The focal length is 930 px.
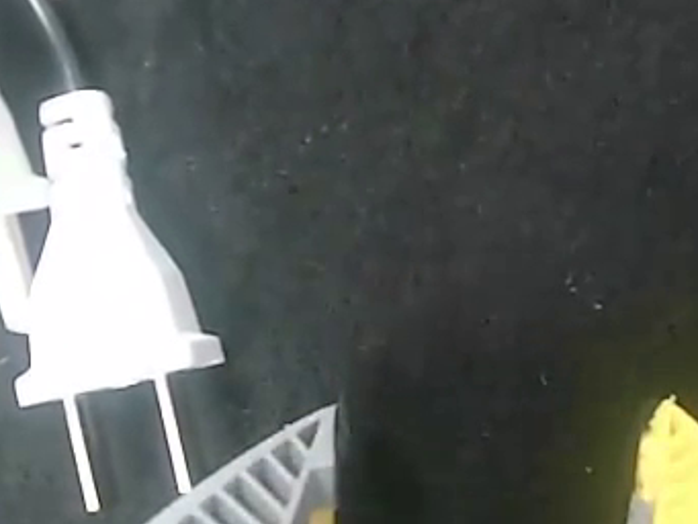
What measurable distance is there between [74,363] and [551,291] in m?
0.062

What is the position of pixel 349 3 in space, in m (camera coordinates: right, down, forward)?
(0.000, -0.035, 0.128)

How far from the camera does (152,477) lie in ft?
0.427

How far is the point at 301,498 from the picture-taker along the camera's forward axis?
10.5 centimetres

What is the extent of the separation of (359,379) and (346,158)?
0.099 ft

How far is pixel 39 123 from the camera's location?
0.414 ft

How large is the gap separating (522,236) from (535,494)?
3.6 cm

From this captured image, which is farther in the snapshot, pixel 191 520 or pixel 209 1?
pixel 209 1

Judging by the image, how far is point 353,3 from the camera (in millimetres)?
128

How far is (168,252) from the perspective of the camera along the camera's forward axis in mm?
130

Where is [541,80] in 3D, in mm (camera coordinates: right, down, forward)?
(26, -24, 125)

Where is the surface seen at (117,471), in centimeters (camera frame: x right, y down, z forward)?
(-3.2, 2.9, 13.1)

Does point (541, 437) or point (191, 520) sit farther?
point (541, 437)

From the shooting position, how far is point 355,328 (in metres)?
0.128

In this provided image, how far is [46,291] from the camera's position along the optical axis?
0.388ft

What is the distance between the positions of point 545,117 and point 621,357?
1.34 inches

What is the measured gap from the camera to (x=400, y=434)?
12.7cm

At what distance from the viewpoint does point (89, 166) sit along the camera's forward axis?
4.73 inches

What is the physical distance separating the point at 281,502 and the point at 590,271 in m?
0.051
